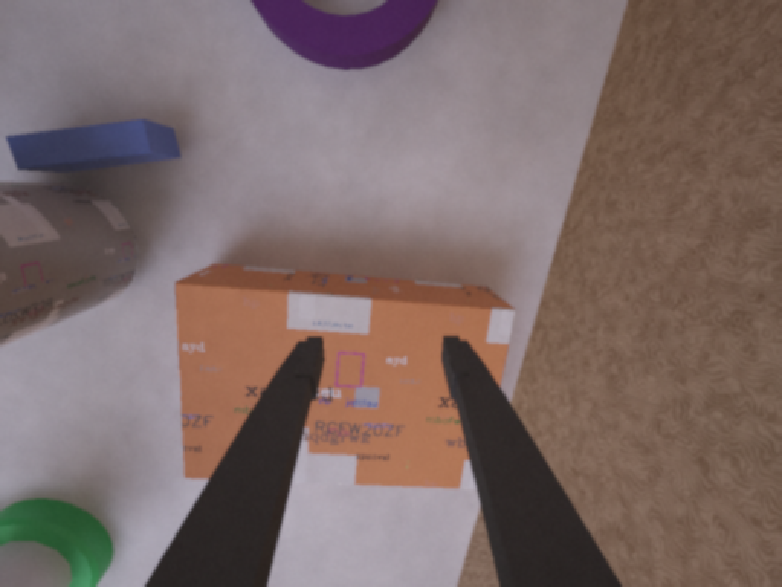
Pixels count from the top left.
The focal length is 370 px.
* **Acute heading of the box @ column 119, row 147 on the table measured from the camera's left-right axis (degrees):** 7
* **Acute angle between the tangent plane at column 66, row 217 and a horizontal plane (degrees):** 90
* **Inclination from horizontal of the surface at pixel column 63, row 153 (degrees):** 1
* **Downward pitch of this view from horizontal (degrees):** 74
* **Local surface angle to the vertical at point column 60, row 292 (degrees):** 0
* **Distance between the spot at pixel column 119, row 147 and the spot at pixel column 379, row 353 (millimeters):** 169
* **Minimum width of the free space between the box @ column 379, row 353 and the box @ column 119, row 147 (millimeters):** 64
